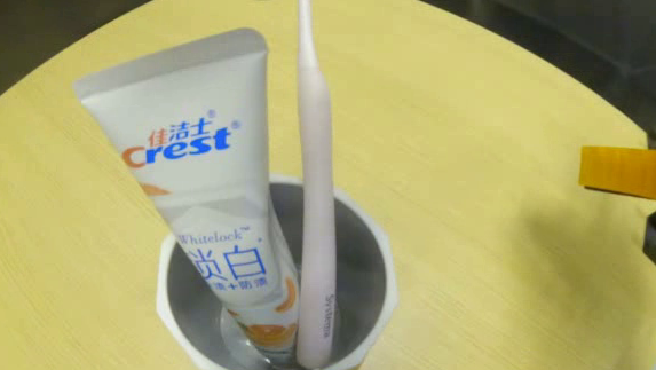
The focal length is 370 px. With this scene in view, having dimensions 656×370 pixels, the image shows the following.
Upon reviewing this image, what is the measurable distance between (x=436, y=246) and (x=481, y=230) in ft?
0.141

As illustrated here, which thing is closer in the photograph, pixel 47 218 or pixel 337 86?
pixel 47 218

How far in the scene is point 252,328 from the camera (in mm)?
111

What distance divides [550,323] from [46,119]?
51.7cm

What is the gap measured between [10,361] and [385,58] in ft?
1.575

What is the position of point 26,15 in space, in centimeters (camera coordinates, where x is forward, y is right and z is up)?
(30.3, -37.7, 28.0)

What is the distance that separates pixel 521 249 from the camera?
25.3cm

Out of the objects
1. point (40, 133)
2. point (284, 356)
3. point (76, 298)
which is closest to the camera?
point (284, 356)

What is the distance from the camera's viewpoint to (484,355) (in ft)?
0.670

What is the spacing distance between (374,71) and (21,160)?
37.9 centimetres

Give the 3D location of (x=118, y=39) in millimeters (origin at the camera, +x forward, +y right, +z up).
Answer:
(379, -258, 226)

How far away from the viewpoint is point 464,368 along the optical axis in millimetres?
199

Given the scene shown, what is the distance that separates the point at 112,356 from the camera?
0.586 ft

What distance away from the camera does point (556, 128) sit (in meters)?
0.337

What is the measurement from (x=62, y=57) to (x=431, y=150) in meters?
0.468

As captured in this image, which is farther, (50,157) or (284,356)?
(50,157)

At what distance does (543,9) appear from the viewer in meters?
0.548

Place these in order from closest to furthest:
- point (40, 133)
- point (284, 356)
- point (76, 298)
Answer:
point (284, 356)
point (76, 298)
point (40, 133)

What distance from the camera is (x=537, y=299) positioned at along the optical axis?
22.9 cm

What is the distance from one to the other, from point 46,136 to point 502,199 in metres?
0.432

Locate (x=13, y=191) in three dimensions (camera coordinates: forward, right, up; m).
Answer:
(0.249, -0.295, 0.005)

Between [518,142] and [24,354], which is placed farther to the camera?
[518,142]

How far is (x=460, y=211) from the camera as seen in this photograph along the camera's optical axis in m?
0.266
